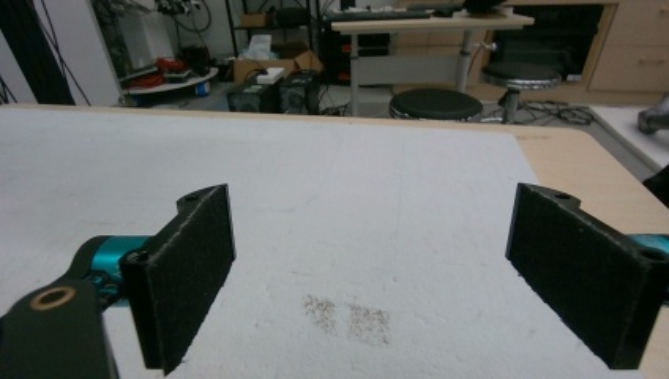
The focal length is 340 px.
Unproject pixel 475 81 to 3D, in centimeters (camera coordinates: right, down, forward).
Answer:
(104.8, -79.9, 253.9)

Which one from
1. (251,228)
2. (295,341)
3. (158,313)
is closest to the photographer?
(158,313)

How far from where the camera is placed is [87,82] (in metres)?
2.21

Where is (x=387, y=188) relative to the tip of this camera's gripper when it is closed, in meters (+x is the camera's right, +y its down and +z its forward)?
(0.039, -0.007, 0.198)

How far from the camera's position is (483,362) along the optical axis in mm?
168

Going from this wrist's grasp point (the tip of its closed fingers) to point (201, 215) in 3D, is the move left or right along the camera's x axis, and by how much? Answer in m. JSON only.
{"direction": "left", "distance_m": 0.042}

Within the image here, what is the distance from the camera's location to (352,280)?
21.8cm

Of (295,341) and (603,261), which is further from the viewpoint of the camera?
(295,341)

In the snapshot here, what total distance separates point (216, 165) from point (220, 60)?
3228mm

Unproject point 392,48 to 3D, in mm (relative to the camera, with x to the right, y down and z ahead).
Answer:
(428, -1048, 2549)

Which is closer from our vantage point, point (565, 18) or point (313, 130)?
point (313, 130)

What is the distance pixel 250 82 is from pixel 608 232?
5.967 ft

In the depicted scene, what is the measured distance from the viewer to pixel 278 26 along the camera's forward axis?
2.94 m

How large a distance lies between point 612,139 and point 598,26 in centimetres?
74.3

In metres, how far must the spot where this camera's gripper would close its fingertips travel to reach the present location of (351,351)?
0.10

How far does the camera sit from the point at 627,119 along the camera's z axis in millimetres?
2158

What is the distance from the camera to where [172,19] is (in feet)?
10.09

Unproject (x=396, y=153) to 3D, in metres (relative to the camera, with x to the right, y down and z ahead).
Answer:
(0.067, -0.038, 0.370)

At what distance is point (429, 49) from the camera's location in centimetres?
247.2

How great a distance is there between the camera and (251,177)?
0.34 meters

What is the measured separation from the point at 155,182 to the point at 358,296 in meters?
0.24

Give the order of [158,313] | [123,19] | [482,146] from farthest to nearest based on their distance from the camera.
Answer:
[123,19] → [482,146] → [158,313]

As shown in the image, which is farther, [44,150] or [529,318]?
[44,150]

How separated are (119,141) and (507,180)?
445mm

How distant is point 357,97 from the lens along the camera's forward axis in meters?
1.90

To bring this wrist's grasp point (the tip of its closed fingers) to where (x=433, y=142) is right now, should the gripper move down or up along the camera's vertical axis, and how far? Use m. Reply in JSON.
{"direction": "up", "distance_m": 0.059}

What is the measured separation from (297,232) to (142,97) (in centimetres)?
306.6
